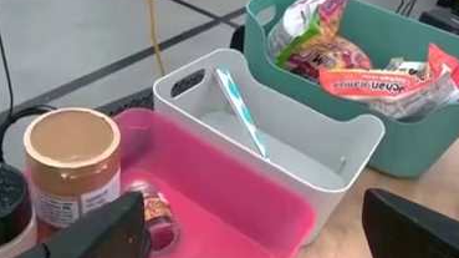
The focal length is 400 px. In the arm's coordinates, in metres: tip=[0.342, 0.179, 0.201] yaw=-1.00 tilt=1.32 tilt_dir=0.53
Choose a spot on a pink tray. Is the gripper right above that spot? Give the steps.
Pink tray: pixel (223, 215)
Where the gripper would land: below the picture
Gap right in the picture ≈ 0.029 m
Gap up in the picture ≈ 0.175 m
Picture right, in the arm's axes = (cos(yaw), sin(yaw)) = (cos(-1.00), sin(-1.00)) = (0.540, -0.841)
Picture up, in the arm's axes = (-sin(yaw), cos(yaw)) = (0.841, 0.540)
Move = gap right × picture right + gap up × picture up = 0.029 × (0.540, -0.841) + 0.175 × (0.841, 0.540) = (0.163, 0.070) m
Target = tip + move = (0.342, 0.179) + (0.163, 0.070) = (0.505, 0.249) m
Length of the move = √(0.163² + 0.070²) = 0.177 m
Lined up (within 0.02 m)? 0.177 ≥ 0.02, so no
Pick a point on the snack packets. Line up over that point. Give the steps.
Snack packets: pixel (378, 79)
Where the gripper would land: below the picture
Gap right in the picture ≈ 0.162 m
Gap up in the picture ≈ 0.269 m
Picture right, in the arm's axes = (cos(yaw), sin(yaw)) = (cos(-1.00), sin(-1.00)) = (0.540, -0.841)
Picture up, in the arm's axes = (-sin(yaw), cos(yaw)) = (0.841, 0.540)
Move = gap right × picture right + gap up × picture up = 0.162 × (0.540, -0.841) + 0.269 × (0.841, 0.540) = (0.314, 0.009) m
Target = tip + move = (0.342, 0.179) + (0.314, 0.009) = (0.656, 0.188) m
Length of the move = √(0.314² + 0.009²) = 0.314 m
Lined up before moving (within 0.02 m)? 0.314 ≥ 0.02, so no
